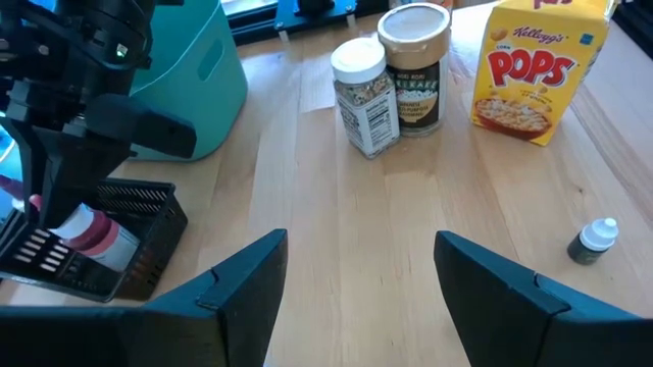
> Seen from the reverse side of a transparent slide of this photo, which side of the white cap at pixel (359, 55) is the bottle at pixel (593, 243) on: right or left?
left
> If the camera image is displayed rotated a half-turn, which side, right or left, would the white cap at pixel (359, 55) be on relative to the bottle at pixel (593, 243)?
right
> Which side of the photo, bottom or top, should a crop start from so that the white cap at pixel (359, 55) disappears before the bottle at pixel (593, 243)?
top
